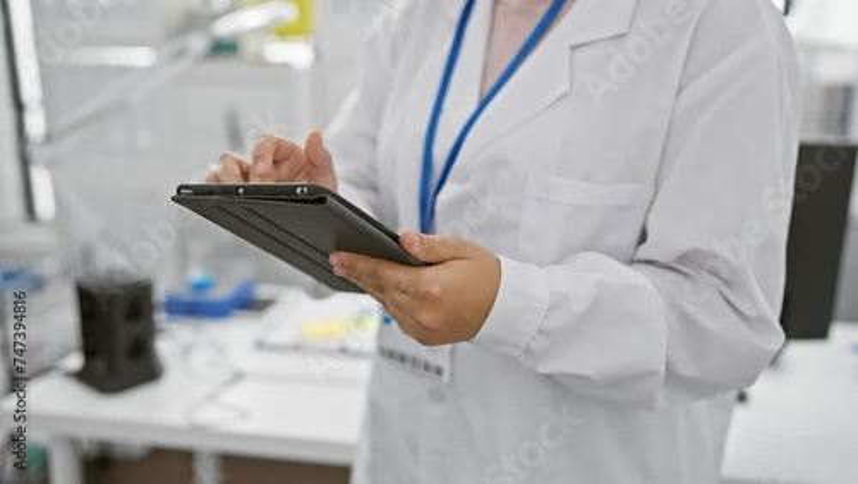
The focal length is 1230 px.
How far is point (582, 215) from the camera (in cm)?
108.6
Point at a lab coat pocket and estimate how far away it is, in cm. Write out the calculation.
Location: (580, 218)
Opposite edges: (520, 225), (647, 211)
Size in the image = √((647 - 520)² + (225 - 211)²) = 128 px
Physical size ≈ 11.3 cm
Depth = focal length · physical size / size in the image = 1230 · 11.3 / 128 = 108.6 cm
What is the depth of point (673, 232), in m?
1.03
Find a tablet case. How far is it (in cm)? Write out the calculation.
Location: (301, 229)
Opposite edges: (174, 196), (424, 265)
Size in the image = √((424 - 174)² + (265 - 196)²) = 259 px
Physical size ≈ 20.4 cm
Depth = focal length · physical size / size in the image = 1230 · 20.4 / 259 = 96.9 cm
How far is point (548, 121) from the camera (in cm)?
109.4
